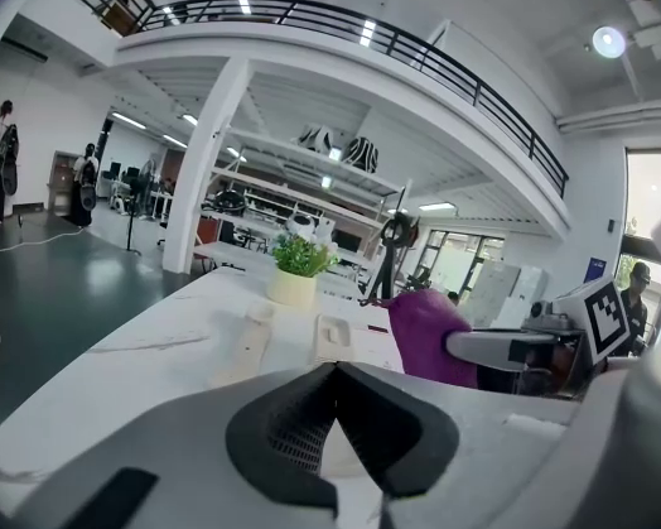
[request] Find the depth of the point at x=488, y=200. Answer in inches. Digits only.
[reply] 108.2
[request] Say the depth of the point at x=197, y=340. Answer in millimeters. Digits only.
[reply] 235
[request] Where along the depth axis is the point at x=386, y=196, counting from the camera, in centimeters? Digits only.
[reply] 217.3
